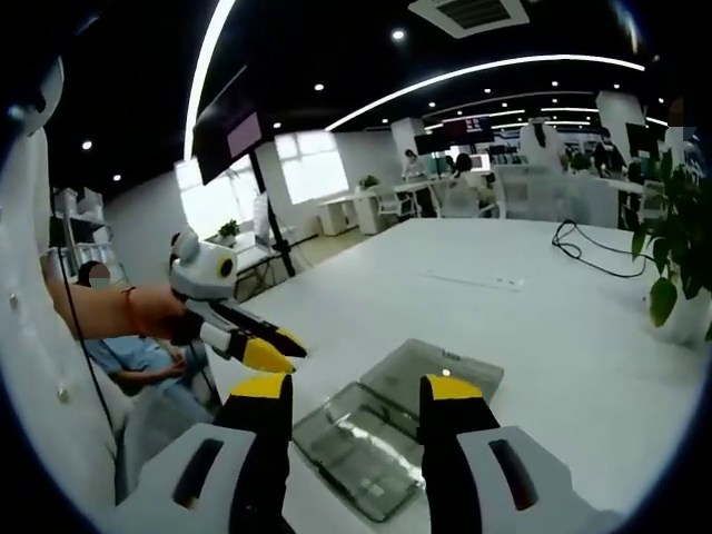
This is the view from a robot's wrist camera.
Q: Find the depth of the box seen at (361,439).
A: 240 mm
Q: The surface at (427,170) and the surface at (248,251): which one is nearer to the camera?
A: the surface at (248,251)
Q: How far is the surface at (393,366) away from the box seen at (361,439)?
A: 117 mm
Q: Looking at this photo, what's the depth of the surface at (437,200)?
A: 2170 mm
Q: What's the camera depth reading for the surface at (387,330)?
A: 443 mm
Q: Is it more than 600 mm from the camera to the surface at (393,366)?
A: no
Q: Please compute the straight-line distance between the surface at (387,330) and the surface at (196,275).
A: 347 mm
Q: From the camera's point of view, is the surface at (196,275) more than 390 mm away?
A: no
